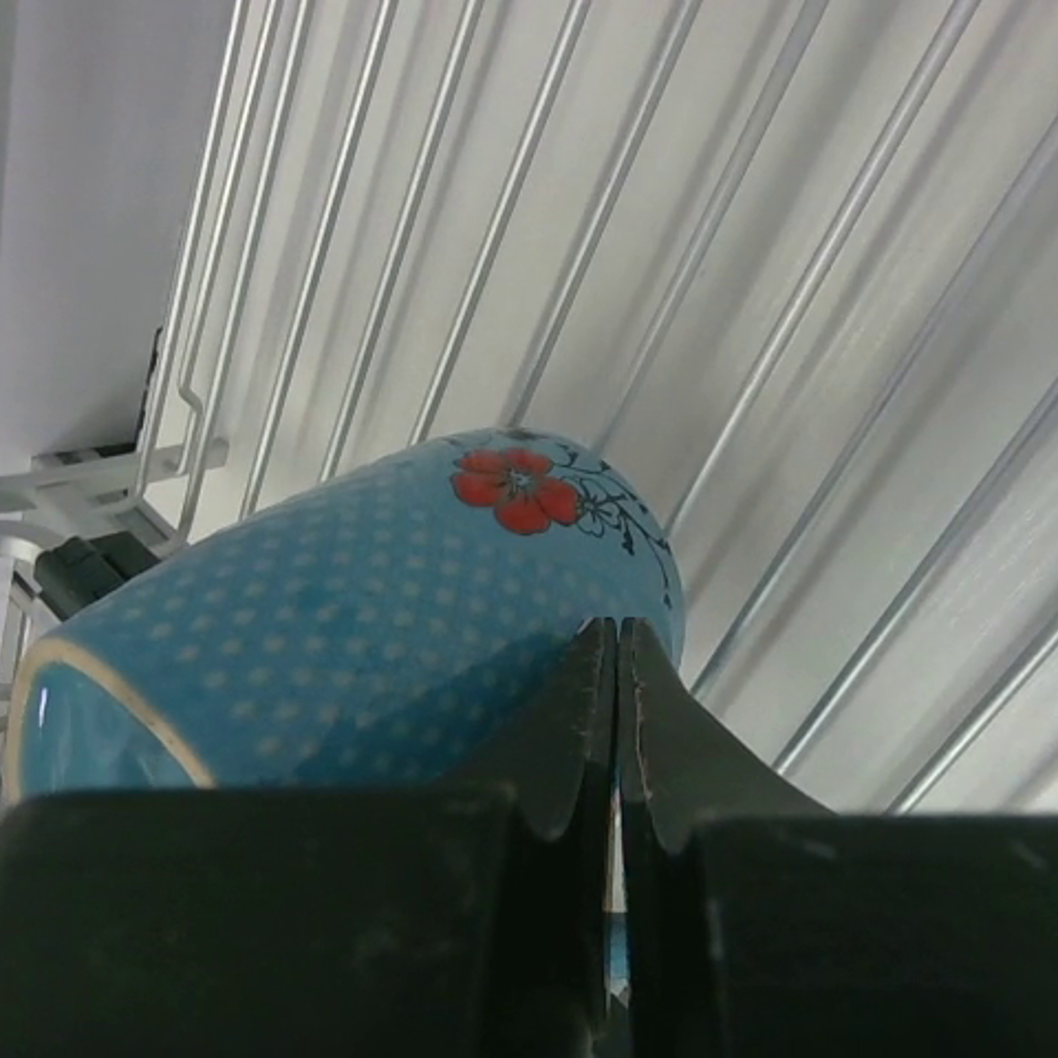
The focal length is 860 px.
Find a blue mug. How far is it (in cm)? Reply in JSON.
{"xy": [349, 638], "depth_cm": 11.4}
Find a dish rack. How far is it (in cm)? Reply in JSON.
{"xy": [918, 292], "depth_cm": 18.9}
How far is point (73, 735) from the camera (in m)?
0.117
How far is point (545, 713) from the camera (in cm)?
10.0
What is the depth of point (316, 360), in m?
0.289
